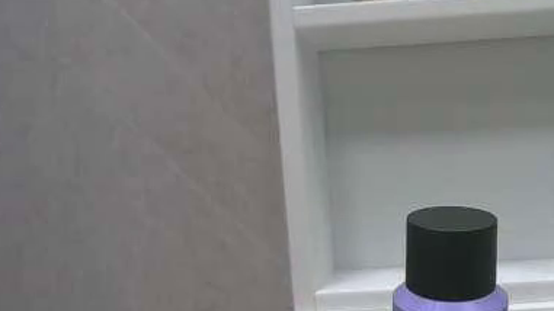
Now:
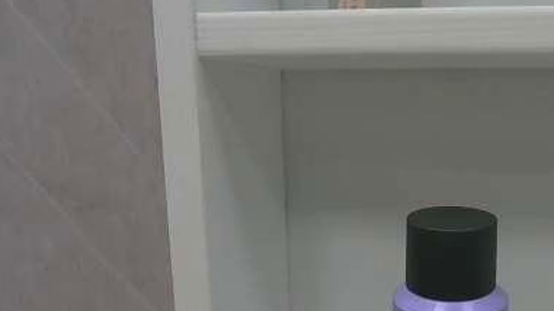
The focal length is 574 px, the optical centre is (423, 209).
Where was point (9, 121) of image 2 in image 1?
[129, 100]
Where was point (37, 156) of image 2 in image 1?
[149, 122]
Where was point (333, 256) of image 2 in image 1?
[357, 166]
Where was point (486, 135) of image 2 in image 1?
[447, 83]
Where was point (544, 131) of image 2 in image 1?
[480, 78]
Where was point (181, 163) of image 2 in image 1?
[286, 89]
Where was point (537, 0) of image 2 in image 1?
[470, 3]
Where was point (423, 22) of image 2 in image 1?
[416, 6]
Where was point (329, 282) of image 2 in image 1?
[355, 183]
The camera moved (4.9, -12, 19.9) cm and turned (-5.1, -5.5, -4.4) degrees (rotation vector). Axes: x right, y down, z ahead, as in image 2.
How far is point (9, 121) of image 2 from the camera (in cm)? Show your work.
Same point in image 1: (129, 100)
Lens distortion: too large to triangulate
Depth by eye ≈ 37.1 cm
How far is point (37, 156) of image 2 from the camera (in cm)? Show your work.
Same point in image 1: (149, 122)
Lens distortion: too large to triangulate
Depth by eye ≈ 37.1 cm
